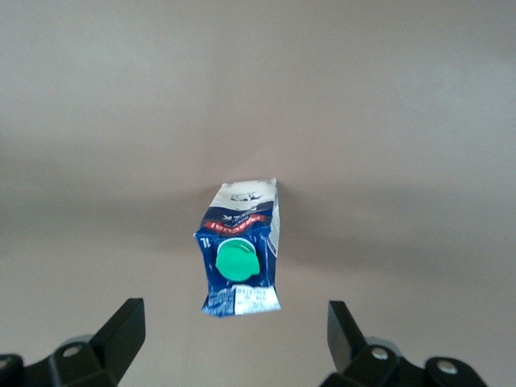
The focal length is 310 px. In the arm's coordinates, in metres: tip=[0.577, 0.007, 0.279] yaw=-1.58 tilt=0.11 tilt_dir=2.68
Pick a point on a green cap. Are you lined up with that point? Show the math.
Green cap: at (237, 264)
Spot straight below the gripper: (249, 250)
Offset right in the image ≈ -0.010 m
Offset up in the image ≈ -0.012 m
Image right, in the arm's axes = (cos(yaw), sin(yaw)) = (cos(-1.58), sin(-1.58)) = (-0.009, -1.000)
Image up, in the arm's axes = (-sin(yaw), cos(yaw)) = (1.000, -0.009)
Move = offset right * image right + offset up * image up = -0.010 * (-0.009, -1.000) + (-0.012) * (1.000, -0.009) = (-0.012, 0.010) m
New position = tip + move = (0.577, 0.007) + (-0.012, 0.010) = (0.565, 0.017) m
Distance to move = sqrt((-0.012)^2 + 0.010^2) = 0.016 m
Lined up (within 0.02 m)? 0.016 < 0.02, so yes
